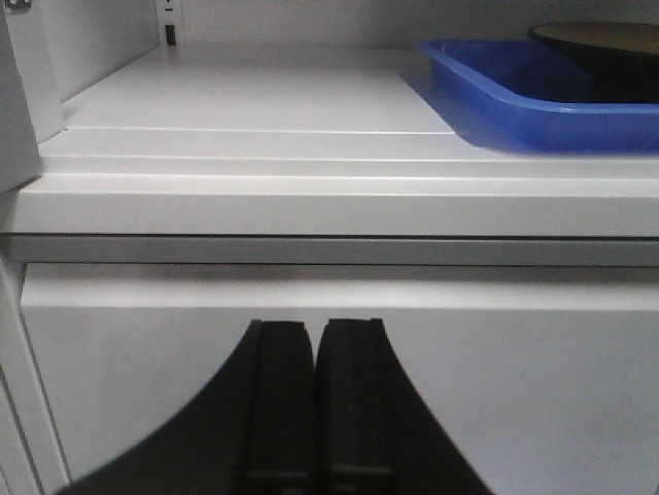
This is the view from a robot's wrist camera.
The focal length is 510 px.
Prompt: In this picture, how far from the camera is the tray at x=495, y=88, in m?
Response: 0.299 m or so.

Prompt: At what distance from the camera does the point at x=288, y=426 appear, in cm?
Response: The camera is 7.9 cm from the point at x=288, y=426.

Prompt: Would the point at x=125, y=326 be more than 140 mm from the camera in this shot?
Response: Yep.

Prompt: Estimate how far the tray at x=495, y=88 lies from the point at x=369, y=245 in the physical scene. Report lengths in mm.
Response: I'd say 123 mm.

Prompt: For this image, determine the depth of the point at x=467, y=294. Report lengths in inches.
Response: That's 11.1 in.

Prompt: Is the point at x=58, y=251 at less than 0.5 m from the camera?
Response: Yep.

